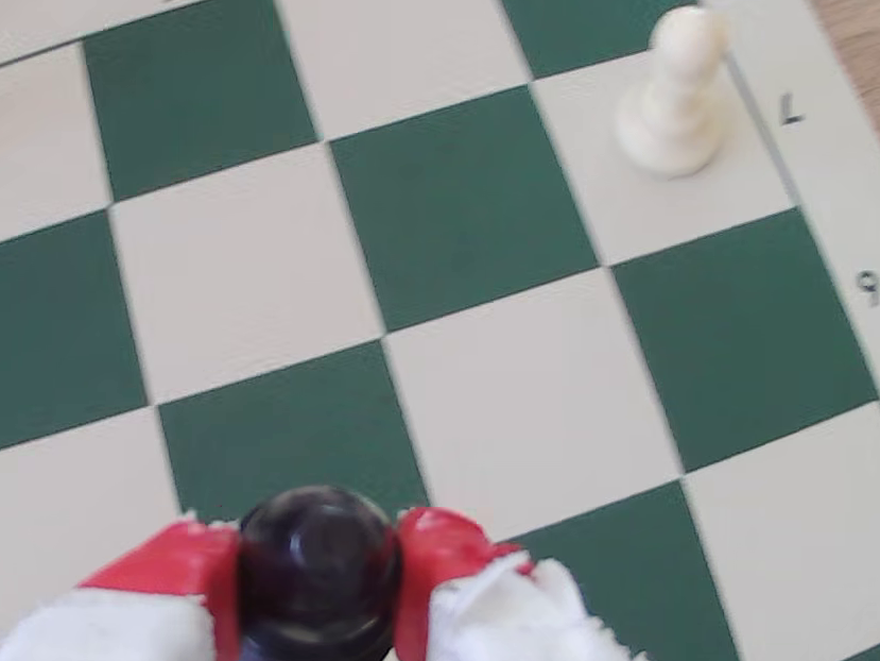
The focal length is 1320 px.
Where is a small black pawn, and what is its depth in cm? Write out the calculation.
Pixel: (317, 561)
Endpoints: (239, 589), (396, 598)
Size in the image = √((396 − 239)² + (598 − 589)²) = 157 px
Real size ≈ 1.4 cm
Distance from the camera = focal length × real size ÷ size in the image = 1320 × 1.4 ÷ 157 = 11.8 cm
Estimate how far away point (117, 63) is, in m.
0.23
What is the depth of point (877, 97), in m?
0.21
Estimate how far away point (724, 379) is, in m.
0.19
